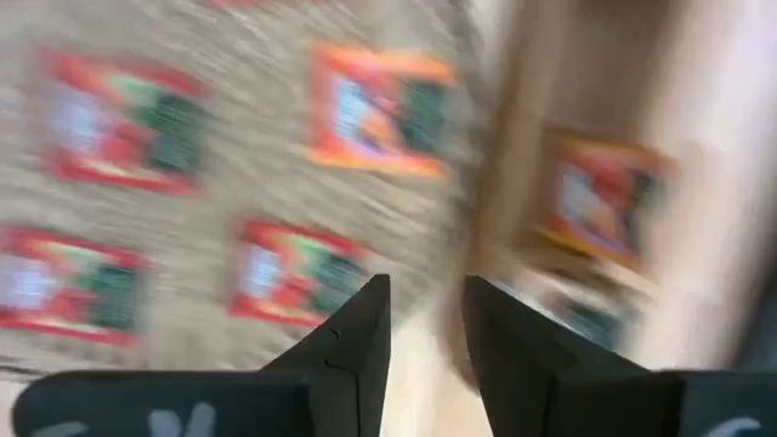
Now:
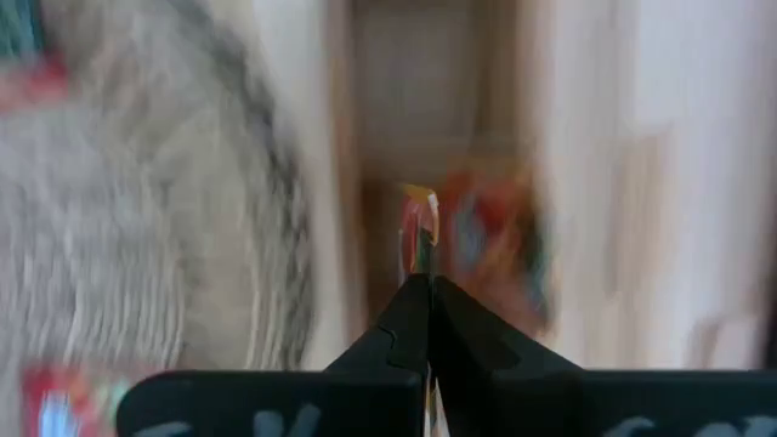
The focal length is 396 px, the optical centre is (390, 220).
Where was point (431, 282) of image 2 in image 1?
on the gripper
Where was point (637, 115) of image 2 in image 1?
[697, 124]
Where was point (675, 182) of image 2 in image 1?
[708, 181]
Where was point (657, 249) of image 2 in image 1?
[682, 229]
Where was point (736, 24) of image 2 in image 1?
out of view
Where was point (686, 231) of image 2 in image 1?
[705, 219]
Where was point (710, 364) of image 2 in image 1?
[693, 326]
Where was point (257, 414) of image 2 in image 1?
on the gripper
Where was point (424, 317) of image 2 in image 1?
on the gripper
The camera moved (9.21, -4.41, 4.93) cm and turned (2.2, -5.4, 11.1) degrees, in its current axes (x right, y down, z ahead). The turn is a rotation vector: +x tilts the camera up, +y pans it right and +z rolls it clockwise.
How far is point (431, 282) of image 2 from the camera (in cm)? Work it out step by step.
Match in image 1: it moves with the camera, so can't triangulate
Depth by eye ≈ 10.1 cm
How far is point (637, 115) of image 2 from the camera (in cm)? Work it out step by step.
Match in image 1: (697, 124)
Lens distortion: small
With the camera's turn undone = (697, 124) rotated by (-2.2, 5.4, -11.1) degrees = (732, 68)
Shift in x = 732 − 637 = 95 px
Pixels from centre = 732 − 390 = 342 px
Depth = (focal length × move right − pixels from centre × move ahead) ÷ shift = (396 × 9.21 − 342 × 4.93) ÷ 95 = (3647.16 − 1686.06) ÷ 95 = 1961.1 ÷ 95 = 20.6 cm
